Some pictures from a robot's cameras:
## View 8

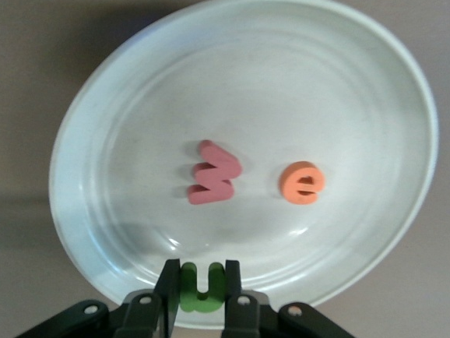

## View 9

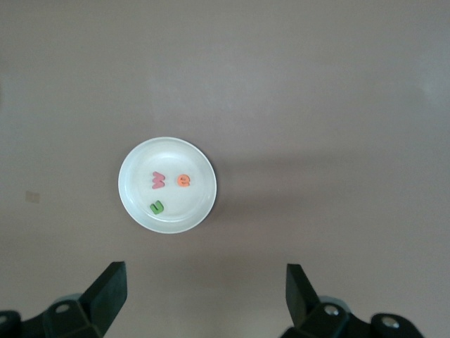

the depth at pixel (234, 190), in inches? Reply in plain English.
Pixel (234, 190) sits about 22.5 in away.
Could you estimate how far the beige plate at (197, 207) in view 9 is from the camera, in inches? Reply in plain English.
The beige plate at (197, 207) in view 9 sits about 22.4 in away.
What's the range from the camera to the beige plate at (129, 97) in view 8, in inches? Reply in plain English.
It's roughly 5.4 in from the lens.
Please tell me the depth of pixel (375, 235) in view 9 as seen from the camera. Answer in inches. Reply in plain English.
23.0 in.
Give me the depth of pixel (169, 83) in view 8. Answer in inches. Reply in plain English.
It's about 5.5 in away.
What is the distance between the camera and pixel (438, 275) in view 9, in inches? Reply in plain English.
Looks like 23.5 in.
